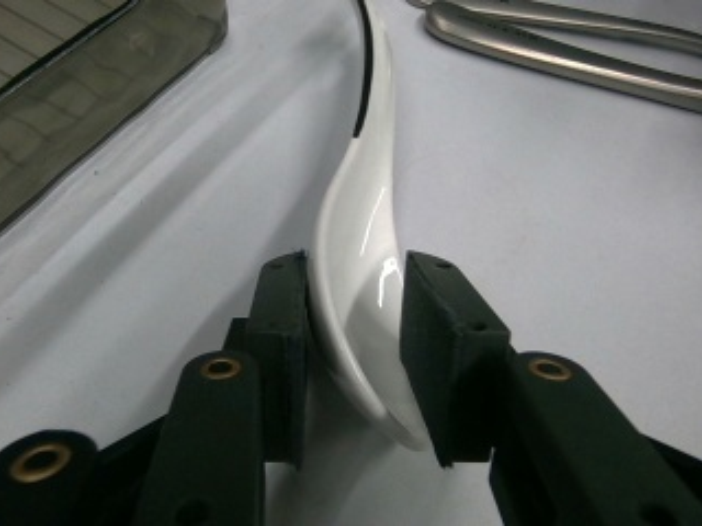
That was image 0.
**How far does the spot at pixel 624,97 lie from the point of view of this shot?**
173 millimeters

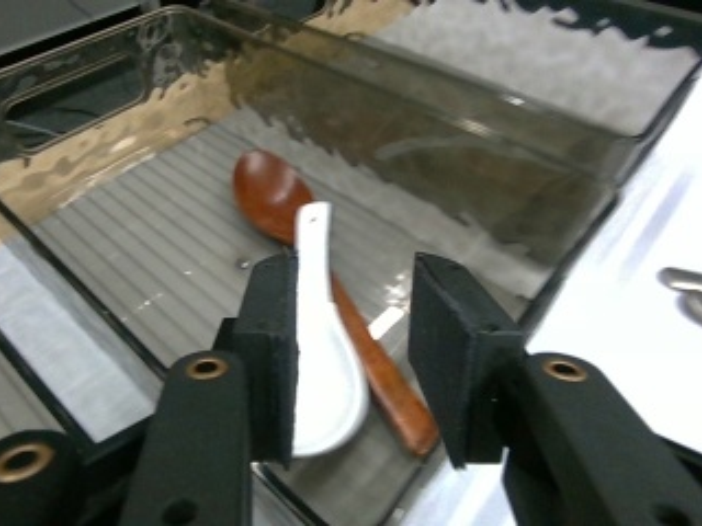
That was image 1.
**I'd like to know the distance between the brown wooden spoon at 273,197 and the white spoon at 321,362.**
95 millimeters

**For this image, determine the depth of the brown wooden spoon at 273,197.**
244 millimeters

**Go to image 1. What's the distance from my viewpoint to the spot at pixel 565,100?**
341 millimeters

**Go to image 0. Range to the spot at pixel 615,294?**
135 millimeters

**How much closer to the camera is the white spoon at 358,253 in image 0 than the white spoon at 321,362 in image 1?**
84 millimeters

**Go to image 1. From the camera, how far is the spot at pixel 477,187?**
220 millimeters

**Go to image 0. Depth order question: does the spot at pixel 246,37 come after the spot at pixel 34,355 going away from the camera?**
Yes

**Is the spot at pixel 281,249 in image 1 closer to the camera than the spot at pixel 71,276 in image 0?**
No

